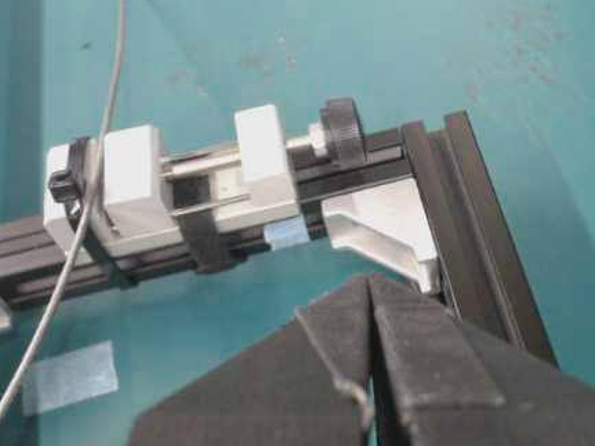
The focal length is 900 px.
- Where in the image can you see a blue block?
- I can't tell, because I don't see any blue block.
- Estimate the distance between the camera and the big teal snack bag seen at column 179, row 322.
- I can't tell, because I don't see any big teal snack bag.
